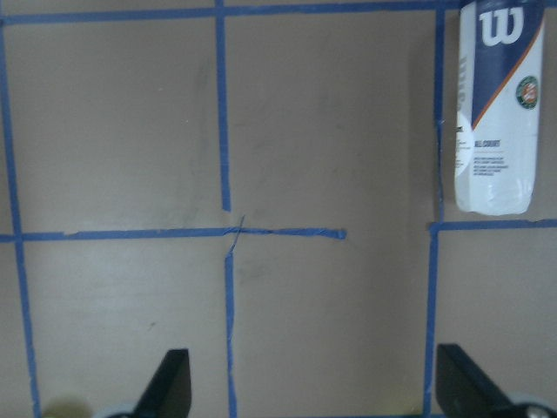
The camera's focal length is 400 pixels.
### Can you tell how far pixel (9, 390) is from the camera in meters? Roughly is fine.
0.50 m

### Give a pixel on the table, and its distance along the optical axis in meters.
(113, 131), 0.45 m

